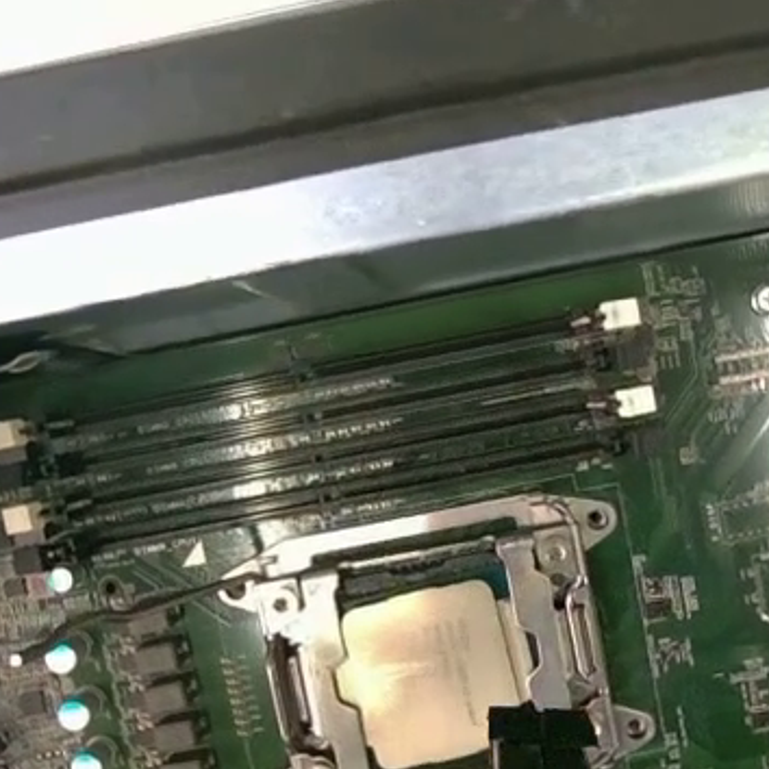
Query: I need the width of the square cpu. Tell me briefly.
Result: The width of the square cpu is 4.5cm.
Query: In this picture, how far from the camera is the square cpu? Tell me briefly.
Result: The z-distance from the camera to the square cpu is 21.6cm.
